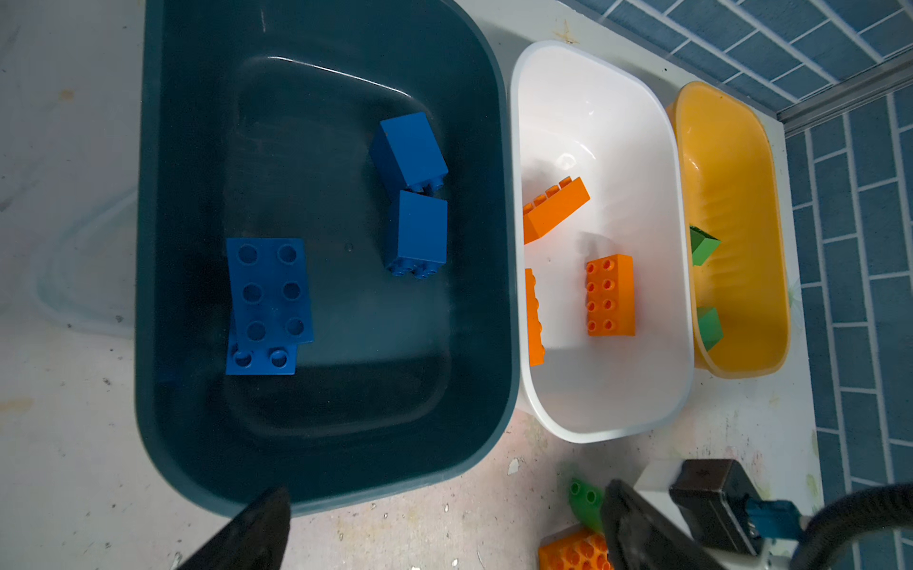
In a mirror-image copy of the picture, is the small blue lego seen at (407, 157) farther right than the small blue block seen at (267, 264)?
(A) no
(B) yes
A
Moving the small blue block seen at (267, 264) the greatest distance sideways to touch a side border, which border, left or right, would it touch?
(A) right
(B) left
A
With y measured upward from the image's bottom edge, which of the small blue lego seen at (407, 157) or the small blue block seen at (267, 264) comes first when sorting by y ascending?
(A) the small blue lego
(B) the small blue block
B
